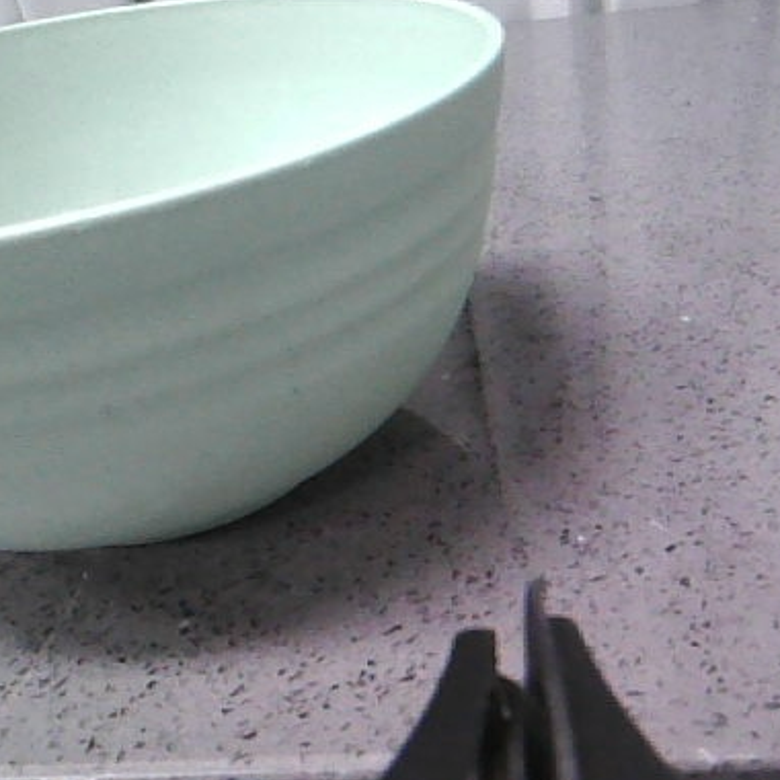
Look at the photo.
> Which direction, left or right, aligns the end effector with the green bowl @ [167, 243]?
left
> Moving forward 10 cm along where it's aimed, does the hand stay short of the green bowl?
No
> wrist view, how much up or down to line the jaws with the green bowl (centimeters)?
up by 4.3
